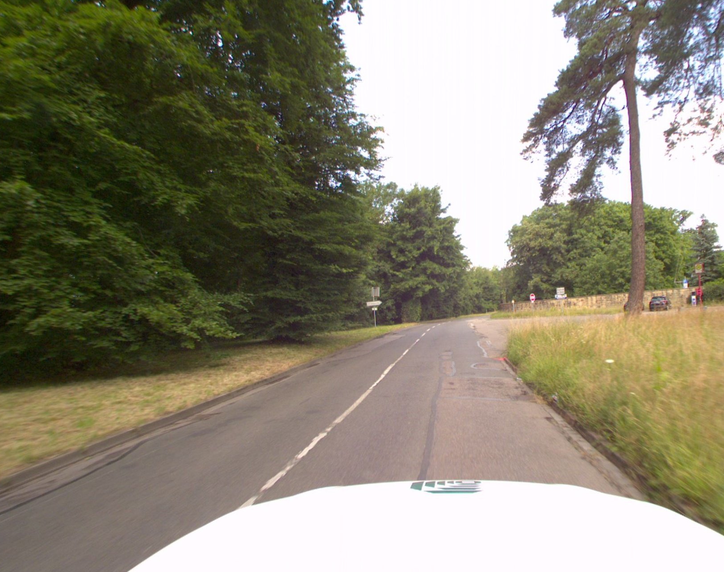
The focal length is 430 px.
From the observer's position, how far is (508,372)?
33.1 ft

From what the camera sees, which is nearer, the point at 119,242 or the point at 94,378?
the point at 119,242

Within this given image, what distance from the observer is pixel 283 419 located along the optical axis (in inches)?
271

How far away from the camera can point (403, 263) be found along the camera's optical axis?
2326 inches

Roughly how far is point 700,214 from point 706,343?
56.1 metres

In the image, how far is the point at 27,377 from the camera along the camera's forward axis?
13776mm

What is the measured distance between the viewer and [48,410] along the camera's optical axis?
833cm

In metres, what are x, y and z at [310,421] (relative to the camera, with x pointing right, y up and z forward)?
(-0.71, -2.00, 6.61)

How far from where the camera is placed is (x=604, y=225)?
6973cm

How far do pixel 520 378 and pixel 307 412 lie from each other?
16.0 feet

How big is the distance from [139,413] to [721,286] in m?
54.2

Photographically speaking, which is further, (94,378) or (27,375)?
(27,375)

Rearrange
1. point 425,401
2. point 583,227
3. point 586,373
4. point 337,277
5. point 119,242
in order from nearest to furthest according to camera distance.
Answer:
point 586,373 < point 425,401 < point 119,242 < point 337,277 < point 583,227

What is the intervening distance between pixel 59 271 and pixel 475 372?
10126 mm

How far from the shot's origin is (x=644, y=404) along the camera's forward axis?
3.69 meters

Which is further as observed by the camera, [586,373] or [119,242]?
[119,242]

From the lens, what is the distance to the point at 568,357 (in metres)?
6.75

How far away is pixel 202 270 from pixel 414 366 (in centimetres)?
1641

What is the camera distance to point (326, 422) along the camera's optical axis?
6.36 metres

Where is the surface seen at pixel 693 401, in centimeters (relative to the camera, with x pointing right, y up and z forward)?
(325, -111, 367)

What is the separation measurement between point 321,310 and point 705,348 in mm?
17151

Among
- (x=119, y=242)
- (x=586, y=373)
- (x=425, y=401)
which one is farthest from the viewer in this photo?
(x=119, y=242)

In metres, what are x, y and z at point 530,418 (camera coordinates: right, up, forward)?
(2.43, -1.87, 5.75)
